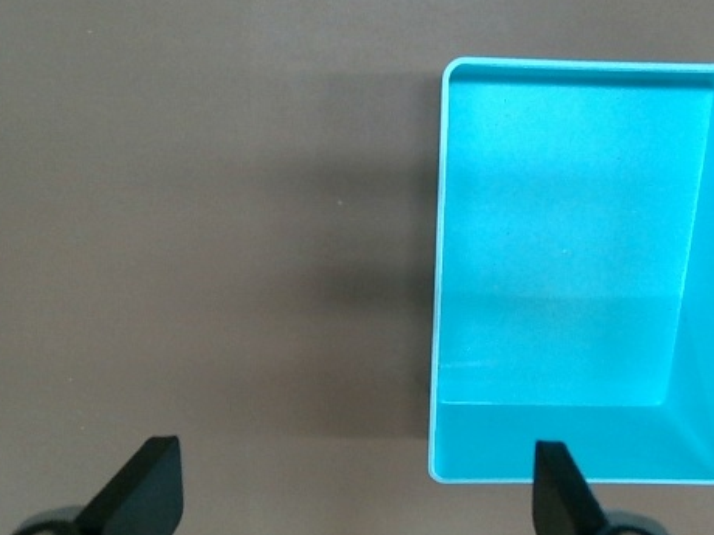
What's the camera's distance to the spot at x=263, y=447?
Roughly 0.590 m.

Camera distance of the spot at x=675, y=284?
0.512 m, roughly.

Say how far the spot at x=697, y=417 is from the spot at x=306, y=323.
Estimated: 0.350 m.

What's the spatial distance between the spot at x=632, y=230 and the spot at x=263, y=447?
~0.395 m

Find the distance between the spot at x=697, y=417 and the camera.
Its depth is about 0.499 m.

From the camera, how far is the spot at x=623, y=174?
0.485 m or so.

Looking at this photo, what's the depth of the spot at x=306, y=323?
Somewhere near 0.546 m.

